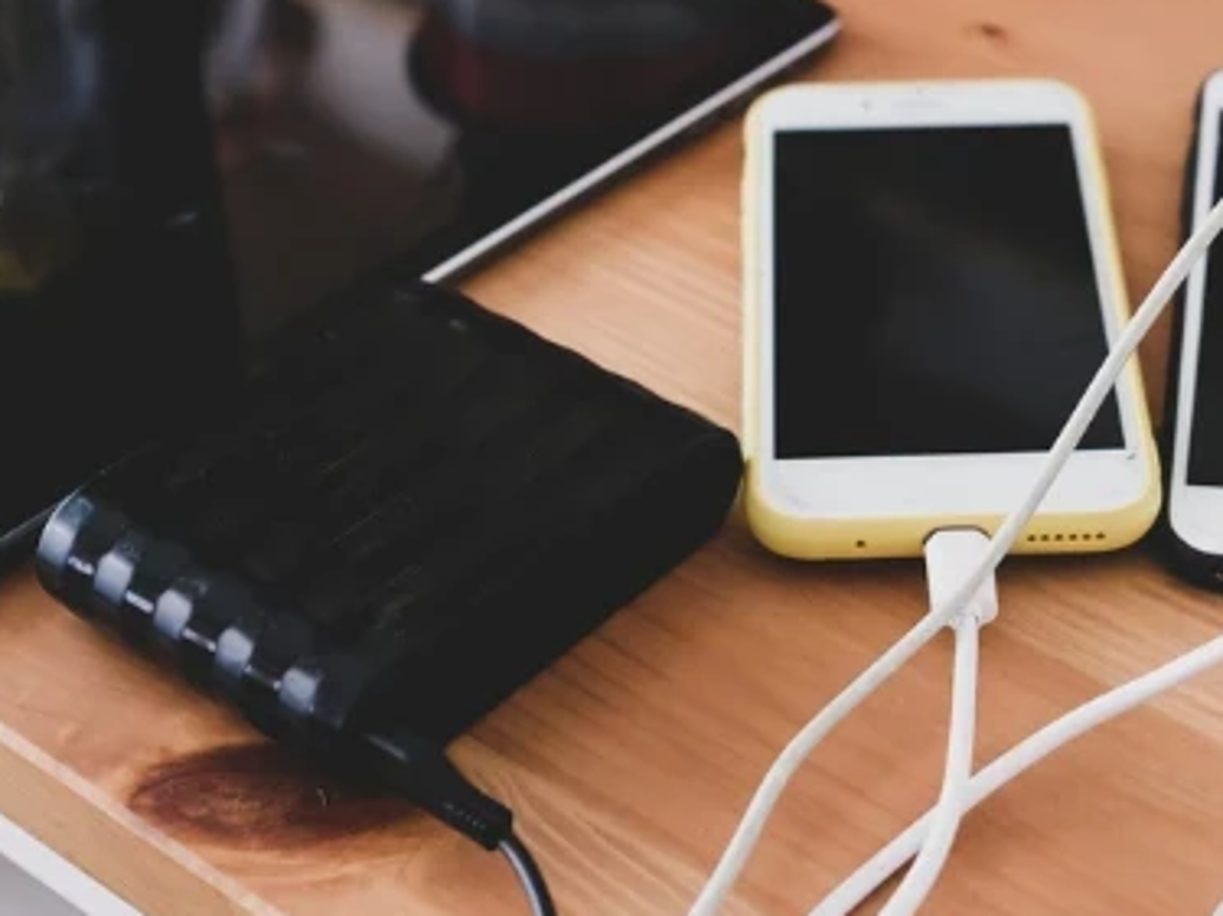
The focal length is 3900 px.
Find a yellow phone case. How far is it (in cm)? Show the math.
Pixel: (908, 526)
Opposite edges: (741, 268), (1107, 552)
Span in the image = √((1107 − 741)² + (552 − 268)²) = 463 px
Physical span ≈ 8.2 cm
Distance from the camera = focal length × physical span ÷ span in the image = 3900 × 8.2 ÷ 463 = 69.1 cm
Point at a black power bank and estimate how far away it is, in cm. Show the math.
Pixel: (396, 526)
Opposite edges: (50, 591), (735, 441)
Span in the image = √((735 − 50)² + (591 − 441)²) = 701 px
Physical span ≈ 12.0 cm
Distance from the camera = focal length × physical span ÷ span in the image = 3900 × 12.0 ÷ 701 = 66.8 cm
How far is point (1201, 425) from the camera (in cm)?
71.6
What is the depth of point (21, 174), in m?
0.791
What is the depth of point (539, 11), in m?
0.853
